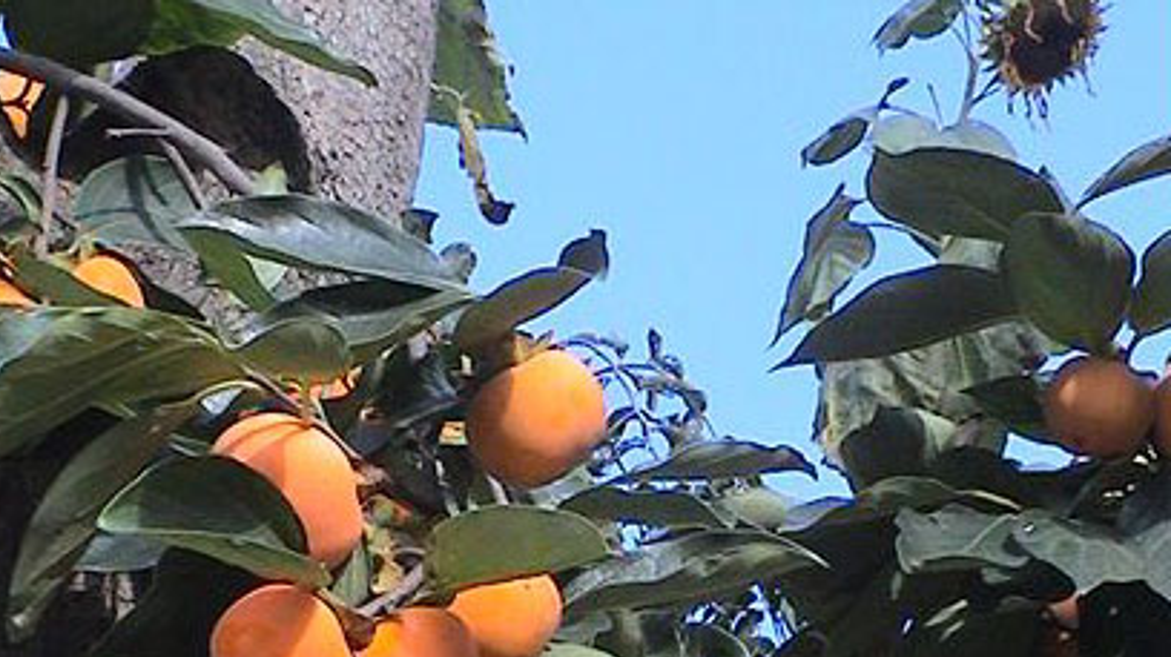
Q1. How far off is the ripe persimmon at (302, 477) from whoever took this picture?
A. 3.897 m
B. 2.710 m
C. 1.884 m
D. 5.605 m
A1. C

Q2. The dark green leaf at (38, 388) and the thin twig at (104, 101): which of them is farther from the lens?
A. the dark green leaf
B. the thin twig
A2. B

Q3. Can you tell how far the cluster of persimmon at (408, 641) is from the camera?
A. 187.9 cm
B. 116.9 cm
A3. A

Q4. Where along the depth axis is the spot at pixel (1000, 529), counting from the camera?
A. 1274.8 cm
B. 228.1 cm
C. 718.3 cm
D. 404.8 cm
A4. B

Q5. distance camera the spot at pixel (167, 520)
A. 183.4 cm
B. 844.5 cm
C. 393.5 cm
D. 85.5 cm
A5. A

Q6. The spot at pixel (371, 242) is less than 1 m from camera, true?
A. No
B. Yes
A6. A

